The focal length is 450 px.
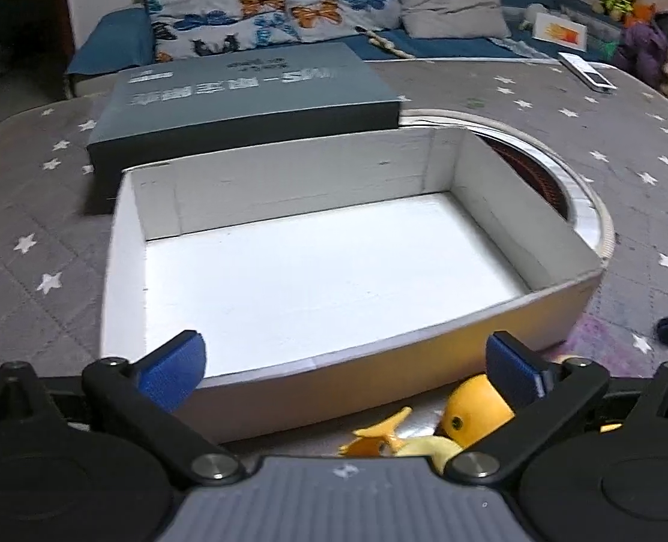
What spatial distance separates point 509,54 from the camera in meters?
1.660

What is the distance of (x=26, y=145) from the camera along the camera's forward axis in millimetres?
462

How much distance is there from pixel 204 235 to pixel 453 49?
173.3cm

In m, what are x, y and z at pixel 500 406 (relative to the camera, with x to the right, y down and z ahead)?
(0.080, 0.067, 0.201)

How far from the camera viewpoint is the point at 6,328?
26.9 cm

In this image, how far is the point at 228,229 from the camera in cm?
34.5

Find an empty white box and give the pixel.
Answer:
(337, 273)

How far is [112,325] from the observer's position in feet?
0.667

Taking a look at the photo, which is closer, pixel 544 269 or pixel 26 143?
pixel 544 269

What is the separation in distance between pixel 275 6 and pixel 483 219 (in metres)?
1.688

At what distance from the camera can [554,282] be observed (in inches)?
10.96

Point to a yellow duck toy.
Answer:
[475,407]

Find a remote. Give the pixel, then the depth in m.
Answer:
(586, 72), 0.649 m

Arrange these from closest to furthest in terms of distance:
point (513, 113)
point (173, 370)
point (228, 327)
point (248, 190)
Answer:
point (173, 370)
point (228, 327)
point (248, 190)
point (513, 113)

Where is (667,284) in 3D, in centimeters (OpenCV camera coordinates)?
(28.5, 1.9, 30.8)

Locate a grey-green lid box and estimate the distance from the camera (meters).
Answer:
(247, 105), 0.363 meters

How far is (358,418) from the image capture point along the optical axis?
24.1cm

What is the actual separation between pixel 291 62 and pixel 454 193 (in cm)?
22.5

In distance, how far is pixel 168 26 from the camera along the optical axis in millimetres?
1517

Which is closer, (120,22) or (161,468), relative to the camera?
(161,468)

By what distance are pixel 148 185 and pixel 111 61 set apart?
1.145 metres
